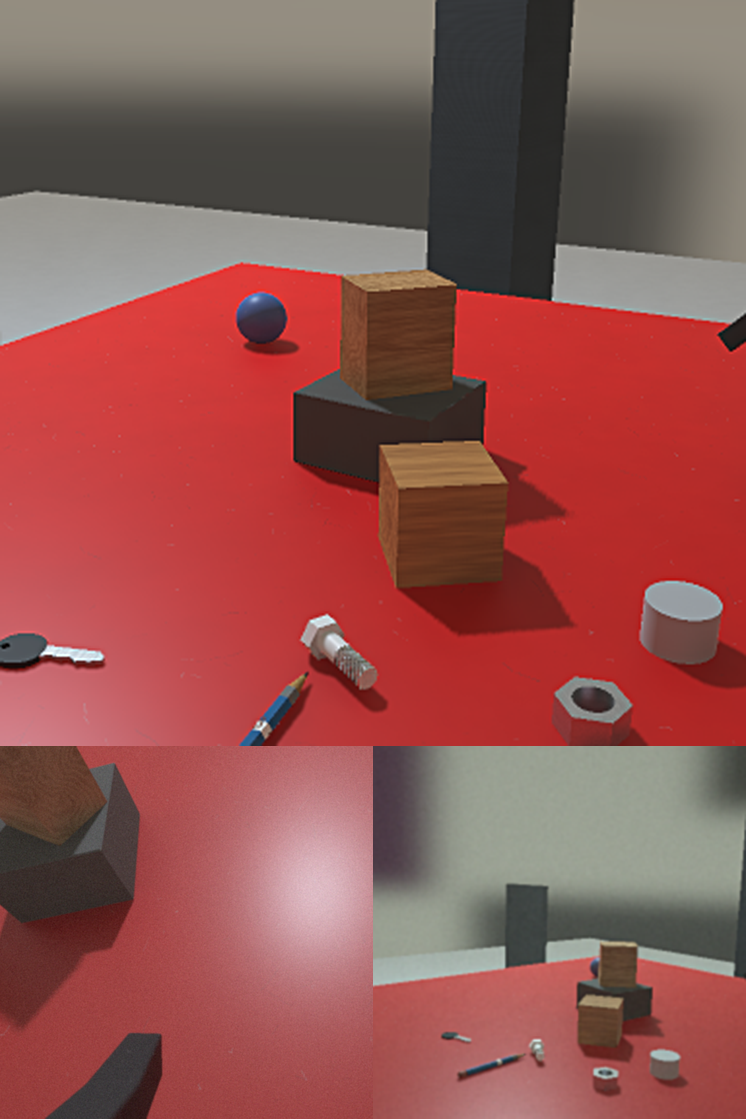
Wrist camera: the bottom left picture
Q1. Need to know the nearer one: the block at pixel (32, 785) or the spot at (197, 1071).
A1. the spot at (197, 1071)

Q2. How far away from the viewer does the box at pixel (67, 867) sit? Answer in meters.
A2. The depth is 0.225 m.

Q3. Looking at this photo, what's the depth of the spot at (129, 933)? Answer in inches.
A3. It's 9.3 in away.

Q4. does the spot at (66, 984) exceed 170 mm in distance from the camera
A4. Yes

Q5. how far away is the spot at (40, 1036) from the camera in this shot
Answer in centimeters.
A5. Somewhere near 21.2 cm.

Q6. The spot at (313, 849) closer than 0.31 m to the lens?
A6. Yes

